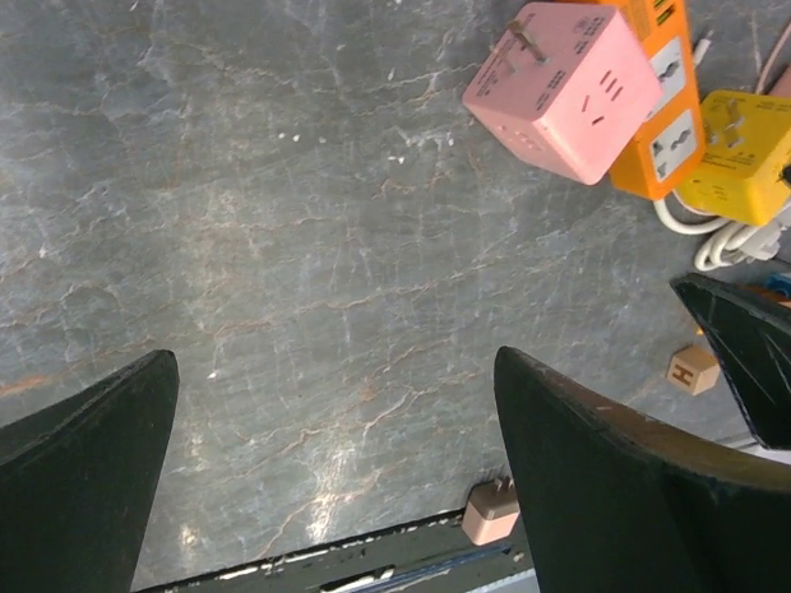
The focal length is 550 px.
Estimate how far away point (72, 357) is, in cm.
25.8
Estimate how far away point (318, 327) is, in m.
0.315
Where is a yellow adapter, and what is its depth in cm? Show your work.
Pixel: (758, 124)
Edges: (732, 218), (768, 96)
Apparent size = sqrt((768 - 732)**2 + (218 - 96)**2) = 127 px
Real size ~ 7.8 cm
Depth = focal length * real size / apparent size = 550 * 7.8 / 127 = 33.8 cm
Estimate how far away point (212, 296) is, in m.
0.276
